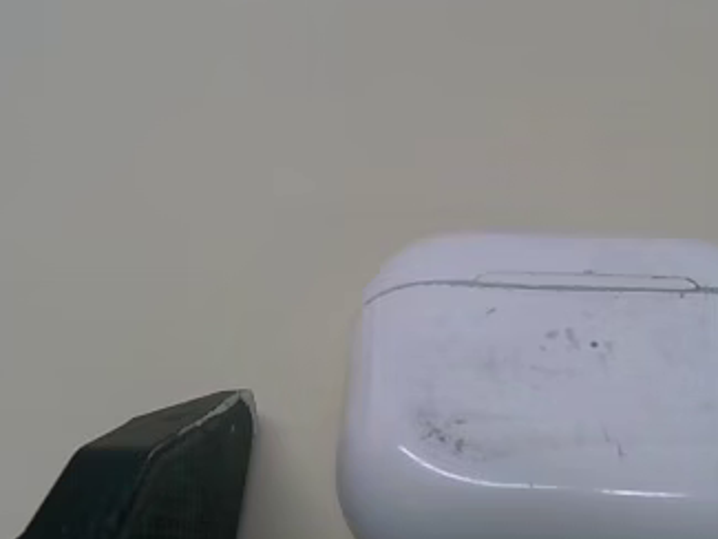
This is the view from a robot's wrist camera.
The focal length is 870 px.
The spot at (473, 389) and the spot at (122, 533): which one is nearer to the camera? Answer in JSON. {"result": "spot at (122, 533)"}
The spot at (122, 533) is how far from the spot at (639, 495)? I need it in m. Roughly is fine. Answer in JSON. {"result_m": 0.04}
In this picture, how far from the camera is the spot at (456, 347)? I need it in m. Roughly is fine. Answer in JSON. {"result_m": 0.09}
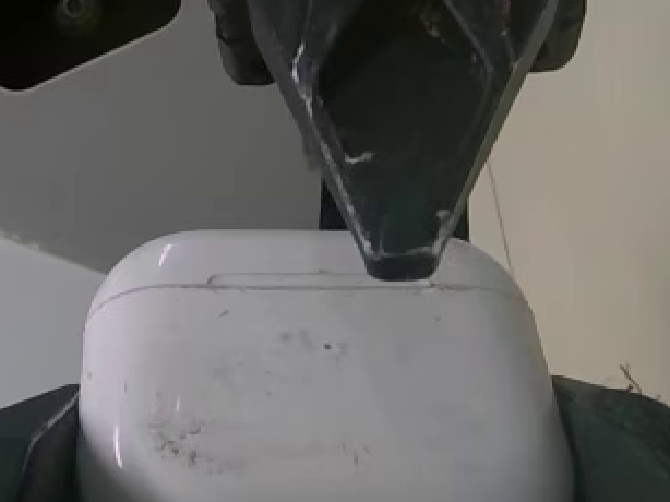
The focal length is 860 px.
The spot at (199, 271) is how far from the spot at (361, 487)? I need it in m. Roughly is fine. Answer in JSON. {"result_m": 0.03}
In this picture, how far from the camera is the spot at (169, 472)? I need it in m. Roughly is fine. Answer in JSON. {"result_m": 0.08}
